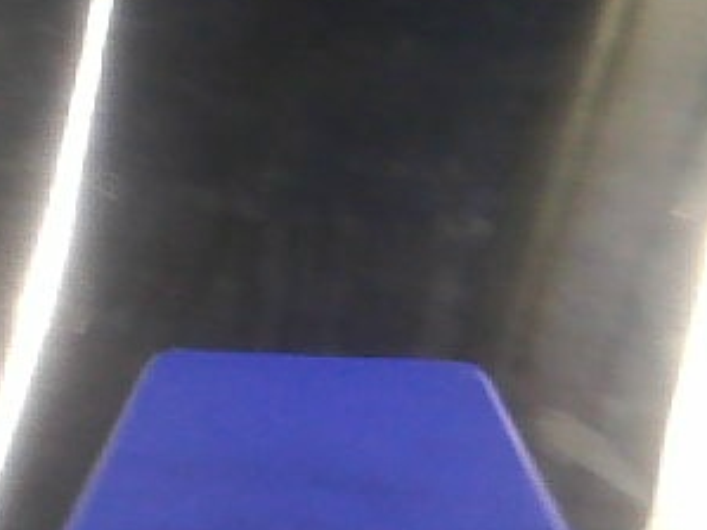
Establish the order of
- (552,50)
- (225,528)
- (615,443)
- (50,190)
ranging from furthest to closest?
(552,50)
(50,190)
(615,443)
(225,528)

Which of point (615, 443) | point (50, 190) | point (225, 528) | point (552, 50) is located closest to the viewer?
point (225, 528)

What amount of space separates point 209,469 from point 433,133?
22.6 cm

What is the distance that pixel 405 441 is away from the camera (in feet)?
0.340

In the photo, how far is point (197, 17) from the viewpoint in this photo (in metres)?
0.327

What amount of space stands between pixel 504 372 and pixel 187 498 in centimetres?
20.2

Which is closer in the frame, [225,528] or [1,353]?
[225,528]

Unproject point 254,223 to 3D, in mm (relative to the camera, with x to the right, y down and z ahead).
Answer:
(-26, -11, 302)

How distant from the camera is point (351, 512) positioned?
9.0 centimetres

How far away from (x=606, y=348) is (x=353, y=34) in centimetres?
11.1

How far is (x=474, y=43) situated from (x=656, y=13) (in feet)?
0.169

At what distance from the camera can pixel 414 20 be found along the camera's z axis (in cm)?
33.0

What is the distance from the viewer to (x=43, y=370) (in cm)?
28.3

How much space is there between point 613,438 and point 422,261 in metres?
0.064

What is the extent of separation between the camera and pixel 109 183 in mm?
304

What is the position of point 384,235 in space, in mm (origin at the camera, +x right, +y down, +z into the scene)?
(8, -8, 302)

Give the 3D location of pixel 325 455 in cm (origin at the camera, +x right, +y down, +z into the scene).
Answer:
(-0.2, 1.7, 10.1)

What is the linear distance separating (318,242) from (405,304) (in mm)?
28

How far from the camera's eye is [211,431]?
10.5 centimetres

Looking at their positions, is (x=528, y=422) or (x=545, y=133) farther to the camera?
(x=545, y=133)

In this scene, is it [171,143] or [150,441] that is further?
[171,143]

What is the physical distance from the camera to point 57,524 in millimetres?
269

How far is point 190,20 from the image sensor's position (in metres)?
0.326
